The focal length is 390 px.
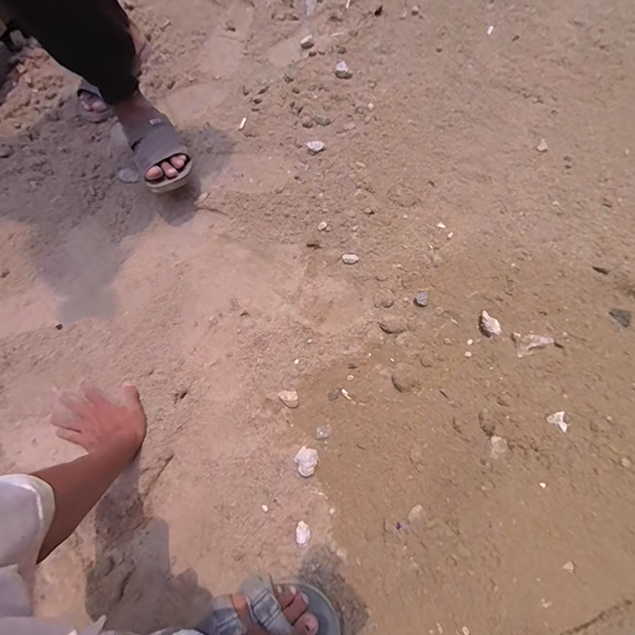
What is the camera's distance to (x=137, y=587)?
55.6cm

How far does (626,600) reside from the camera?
1.637 ft

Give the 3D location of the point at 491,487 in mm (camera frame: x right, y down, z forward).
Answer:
(244, 238, 545)

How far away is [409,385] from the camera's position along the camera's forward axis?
61.8 cm

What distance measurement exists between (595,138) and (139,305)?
93.1cm

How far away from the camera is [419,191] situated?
0.76 m

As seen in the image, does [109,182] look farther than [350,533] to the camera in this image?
Yes

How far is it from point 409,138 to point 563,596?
796 mm

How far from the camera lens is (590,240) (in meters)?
0.70

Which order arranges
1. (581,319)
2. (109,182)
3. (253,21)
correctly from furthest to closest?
(253,21), (109,182), (581,319)

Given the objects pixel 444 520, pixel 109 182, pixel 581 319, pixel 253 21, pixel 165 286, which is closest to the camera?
pixel 444 520

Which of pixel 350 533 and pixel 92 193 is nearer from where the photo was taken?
pixel 350 533

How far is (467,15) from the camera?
90.4 cm

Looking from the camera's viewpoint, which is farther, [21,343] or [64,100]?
[64,100]

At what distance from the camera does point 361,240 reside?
28.58 inches

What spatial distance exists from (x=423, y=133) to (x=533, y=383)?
1.745 feet

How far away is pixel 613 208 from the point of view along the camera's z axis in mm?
713

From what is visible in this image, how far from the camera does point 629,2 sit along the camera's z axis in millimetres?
868

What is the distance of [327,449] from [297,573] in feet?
0.56

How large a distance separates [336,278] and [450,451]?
0.34m

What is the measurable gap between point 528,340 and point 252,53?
848 millimetres

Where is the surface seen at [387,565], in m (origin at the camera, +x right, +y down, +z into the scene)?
(0.093, 0.330, 0.519)

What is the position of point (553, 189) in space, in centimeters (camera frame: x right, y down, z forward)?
(44.5, -24.2, 73.6)
